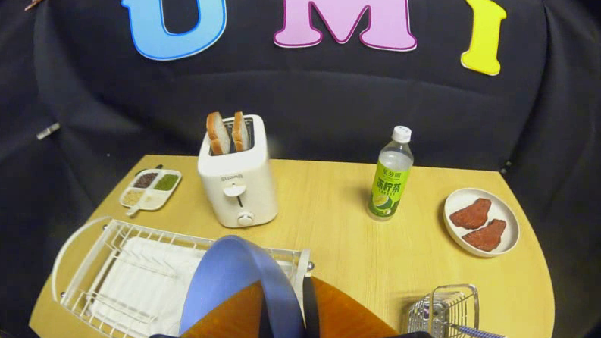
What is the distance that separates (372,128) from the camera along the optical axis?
65.0cm

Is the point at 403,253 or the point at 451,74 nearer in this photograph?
the point at 403,253

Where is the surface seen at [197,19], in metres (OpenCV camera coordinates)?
(-0.236, -0.410, 0.444)

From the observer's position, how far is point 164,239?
42.3cm

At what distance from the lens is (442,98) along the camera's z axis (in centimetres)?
57.9

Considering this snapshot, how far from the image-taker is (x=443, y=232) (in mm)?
432

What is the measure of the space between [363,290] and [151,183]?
56.4cm

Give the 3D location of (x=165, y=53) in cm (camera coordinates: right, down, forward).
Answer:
(-33.7, -34.3, 49.7)

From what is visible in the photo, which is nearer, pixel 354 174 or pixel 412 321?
pixel 412 321

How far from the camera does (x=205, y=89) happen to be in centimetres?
57.6

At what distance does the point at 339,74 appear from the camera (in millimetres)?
553

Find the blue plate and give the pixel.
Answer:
[233,276]

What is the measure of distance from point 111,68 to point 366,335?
0.825 meters

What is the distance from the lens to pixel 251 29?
475 millimetres

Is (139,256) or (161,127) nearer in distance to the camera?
(139,256)

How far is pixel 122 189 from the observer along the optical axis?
0.557 metres

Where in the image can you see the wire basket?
(445, 314)

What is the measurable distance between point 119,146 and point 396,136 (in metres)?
0.855

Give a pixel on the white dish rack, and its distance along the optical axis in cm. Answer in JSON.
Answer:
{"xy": [104, 269], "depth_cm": 33.8}

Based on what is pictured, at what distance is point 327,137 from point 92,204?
98.8cm
